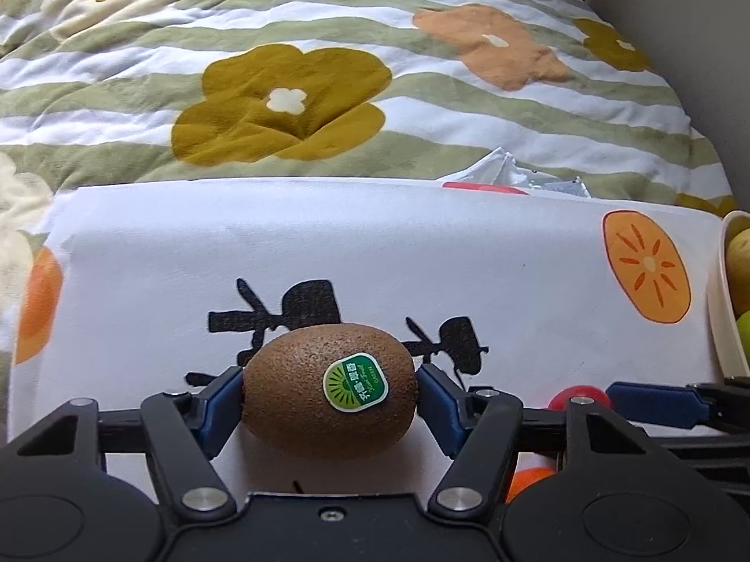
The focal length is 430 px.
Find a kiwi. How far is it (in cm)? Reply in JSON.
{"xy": [289, 378], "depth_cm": 13.0}
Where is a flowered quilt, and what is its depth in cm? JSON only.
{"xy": [193, 52], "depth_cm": 55.8}
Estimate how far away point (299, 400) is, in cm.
12.7
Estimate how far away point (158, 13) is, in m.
0.603
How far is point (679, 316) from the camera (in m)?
0.212
